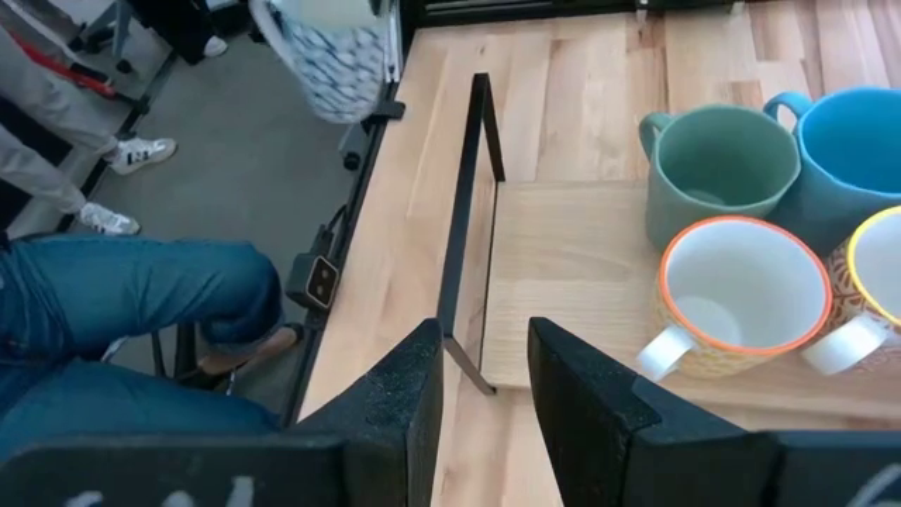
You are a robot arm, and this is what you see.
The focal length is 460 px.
1. For the yellow-rimmed white mug at column 862, row 340 to have a larger x coordinate than the teal green mug at column 721, row 149, which way must the x-axis increase across the image: left or right?
right
2. To drag the yellow-rimmed white mug at column 862, row 340 away from the teal green mug at column 721, row 149, should I pull it rightward in the picture?
yes
3. After mirroring the image left-to-right, which would appear higher, the blue mug at column 846, row 188 or the yellow-rimmed white mug at column 862, row 340?
the blue mug
